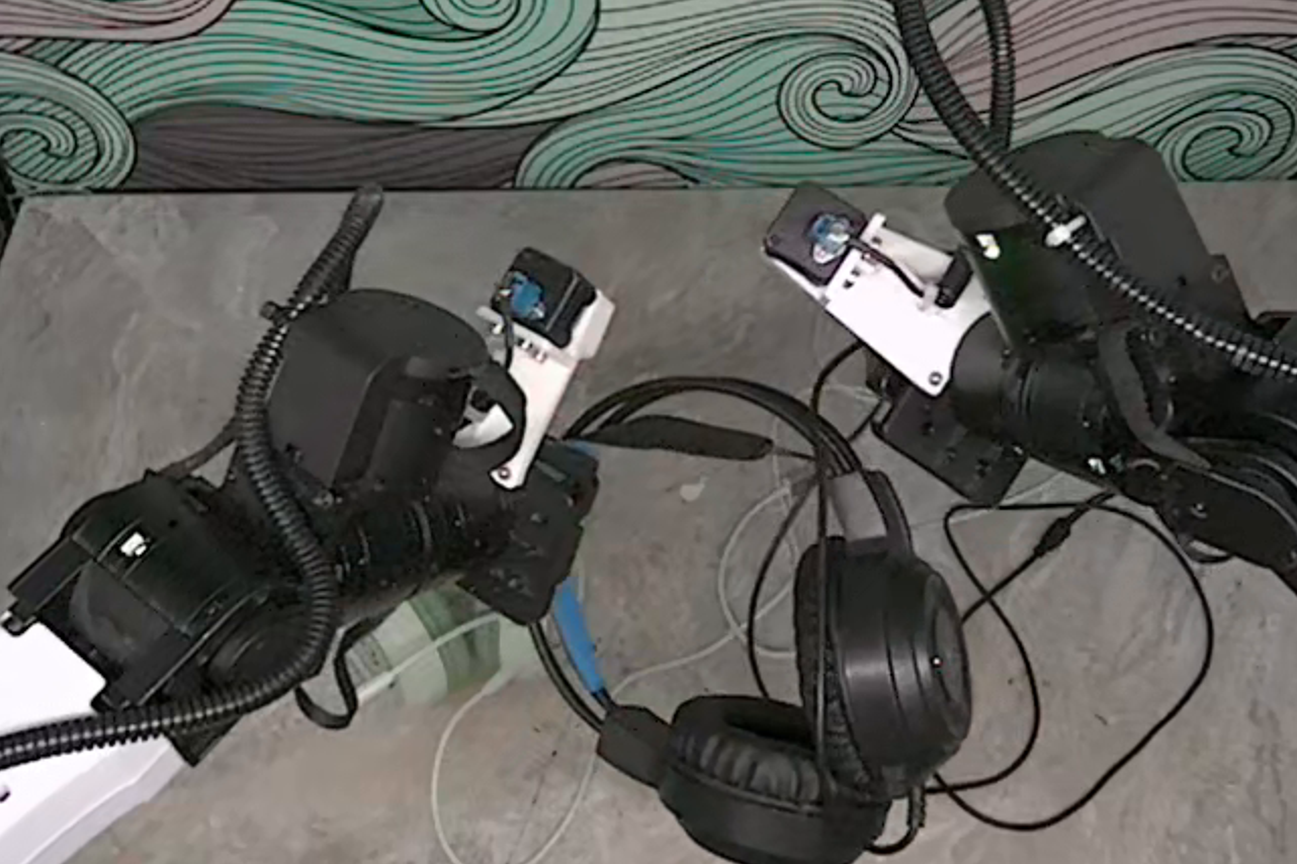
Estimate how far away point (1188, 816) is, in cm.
90.3
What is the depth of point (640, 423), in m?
0.700
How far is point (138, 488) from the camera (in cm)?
49.5
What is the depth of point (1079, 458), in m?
0.505
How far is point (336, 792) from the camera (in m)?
0.910
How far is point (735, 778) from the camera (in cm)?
59.9
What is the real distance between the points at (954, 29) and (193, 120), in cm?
62.5
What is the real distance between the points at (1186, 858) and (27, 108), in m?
1.034
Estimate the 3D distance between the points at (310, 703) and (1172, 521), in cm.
31.4
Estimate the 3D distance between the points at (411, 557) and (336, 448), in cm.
8.2
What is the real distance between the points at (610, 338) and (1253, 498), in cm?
28.3
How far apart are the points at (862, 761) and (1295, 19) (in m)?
0.848
